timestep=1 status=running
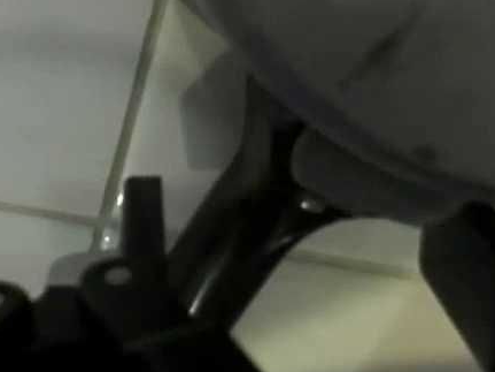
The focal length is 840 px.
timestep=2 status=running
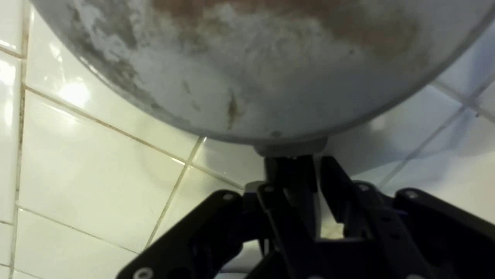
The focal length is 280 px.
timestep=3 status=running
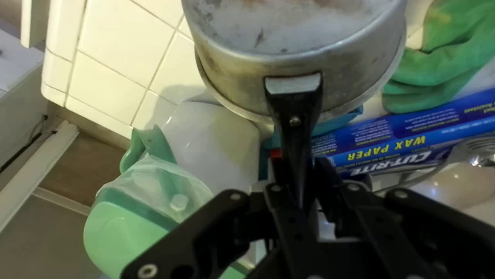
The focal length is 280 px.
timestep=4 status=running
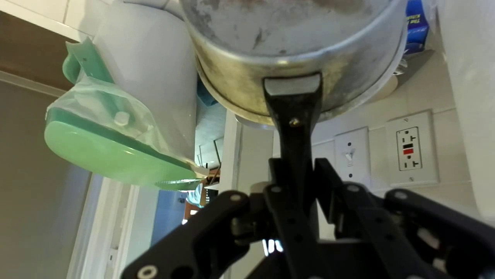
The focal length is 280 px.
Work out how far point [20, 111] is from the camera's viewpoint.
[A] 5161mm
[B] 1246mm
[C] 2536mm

[C] 2536mm

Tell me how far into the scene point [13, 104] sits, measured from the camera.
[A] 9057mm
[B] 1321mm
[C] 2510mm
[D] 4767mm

[C] 2510mm

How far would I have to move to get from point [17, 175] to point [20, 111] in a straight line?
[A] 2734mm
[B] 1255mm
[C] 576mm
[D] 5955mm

[C] 576mm

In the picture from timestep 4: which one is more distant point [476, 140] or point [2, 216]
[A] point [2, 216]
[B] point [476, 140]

[A] point [2, 216]

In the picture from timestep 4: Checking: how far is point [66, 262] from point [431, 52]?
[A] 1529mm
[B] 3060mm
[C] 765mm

[B] 3060mm

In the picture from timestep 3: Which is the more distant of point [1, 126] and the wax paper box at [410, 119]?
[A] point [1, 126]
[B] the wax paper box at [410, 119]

[A] point [1, 126]

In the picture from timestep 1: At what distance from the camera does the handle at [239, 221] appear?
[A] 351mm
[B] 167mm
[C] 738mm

[B] 167mm

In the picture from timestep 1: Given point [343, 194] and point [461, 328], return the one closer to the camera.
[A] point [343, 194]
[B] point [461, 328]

[A] point [343, 194]

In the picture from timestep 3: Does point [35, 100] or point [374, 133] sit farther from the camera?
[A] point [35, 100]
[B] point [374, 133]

[A] point [35, 100]

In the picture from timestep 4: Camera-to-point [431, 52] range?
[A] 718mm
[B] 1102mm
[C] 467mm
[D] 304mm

[C] 467mm

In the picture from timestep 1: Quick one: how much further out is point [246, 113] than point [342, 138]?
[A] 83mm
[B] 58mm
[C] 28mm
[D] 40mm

[B] 58mm

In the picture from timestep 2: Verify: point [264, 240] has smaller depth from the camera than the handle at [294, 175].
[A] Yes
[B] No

[A] Yes

